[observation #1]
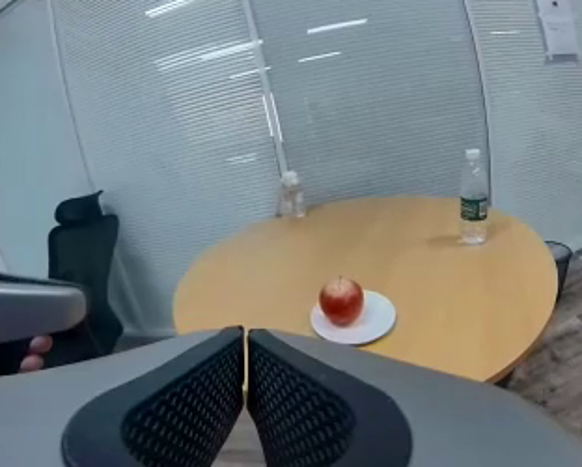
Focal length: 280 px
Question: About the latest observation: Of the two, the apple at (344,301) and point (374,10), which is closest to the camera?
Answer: The apple at (344,301).

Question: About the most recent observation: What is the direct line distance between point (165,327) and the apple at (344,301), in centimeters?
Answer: Roughly 149.8 centimeters.

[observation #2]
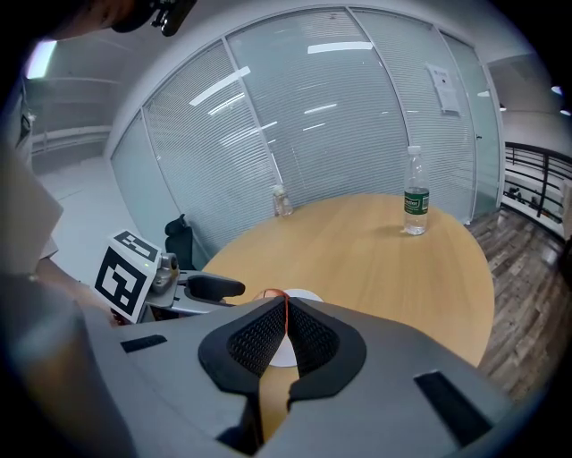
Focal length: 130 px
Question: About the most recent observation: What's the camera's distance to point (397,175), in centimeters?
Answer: Roughly 82.6 centimeters.

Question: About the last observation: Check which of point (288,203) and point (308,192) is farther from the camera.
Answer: Point (308,192).

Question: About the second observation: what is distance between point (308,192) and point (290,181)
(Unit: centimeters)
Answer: Roughly 16.0 centimeters.

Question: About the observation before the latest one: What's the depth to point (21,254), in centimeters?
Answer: Roughly 141.6 centimeters.

